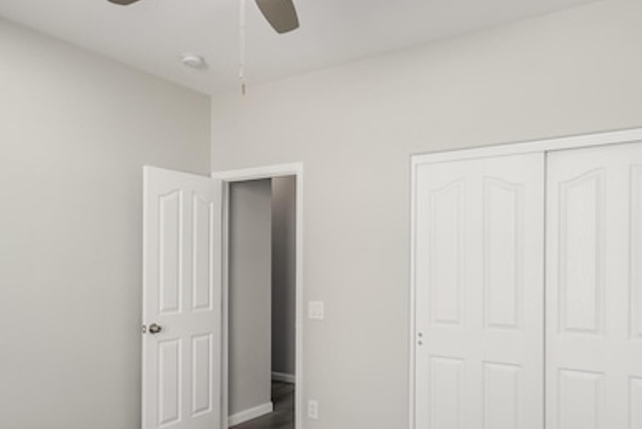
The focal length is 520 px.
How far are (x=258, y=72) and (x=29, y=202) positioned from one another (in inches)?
69.7

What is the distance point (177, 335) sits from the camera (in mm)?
3646

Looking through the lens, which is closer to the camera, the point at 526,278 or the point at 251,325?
the point at 526,278

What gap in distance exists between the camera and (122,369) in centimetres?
341

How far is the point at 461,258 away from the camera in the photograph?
3.19m

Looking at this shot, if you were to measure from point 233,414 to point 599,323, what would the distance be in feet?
9.35

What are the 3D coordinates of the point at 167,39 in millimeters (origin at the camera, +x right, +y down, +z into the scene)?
(-934, -1052, 3155)

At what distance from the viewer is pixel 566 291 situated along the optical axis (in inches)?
115

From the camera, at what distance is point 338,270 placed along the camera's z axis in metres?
3.54

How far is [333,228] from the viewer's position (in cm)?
358

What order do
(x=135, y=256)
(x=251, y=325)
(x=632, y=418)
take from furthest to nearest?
(x=251, y=325)
(x=135, y=256)
(x=632, y=418)

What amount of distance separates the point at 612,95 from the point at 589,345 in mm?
1290

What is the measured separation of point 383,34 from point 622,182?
1518 millimetres

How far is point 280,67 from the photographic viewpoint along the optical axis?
3.68 m

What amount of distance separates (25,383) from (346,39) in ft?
9.06

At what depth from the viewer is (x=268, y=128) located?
3925 mm

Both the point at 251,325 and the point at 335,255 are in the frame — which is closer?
the point at 335,255

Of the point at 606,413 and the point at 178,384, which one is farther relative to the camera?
the point at 178,384

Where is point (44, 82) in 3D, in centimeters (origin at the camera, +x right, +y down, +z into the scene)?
(-165, -78, 304)

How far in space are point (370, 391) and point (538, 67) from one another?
85.0 inches

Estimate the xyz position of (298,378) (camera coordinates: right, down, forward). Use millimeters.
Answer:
(-164, 1154, 3623)

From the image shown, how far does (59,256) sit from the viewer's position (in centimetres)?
305

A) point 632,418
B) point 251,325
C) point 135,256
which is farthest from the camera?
point 251,325
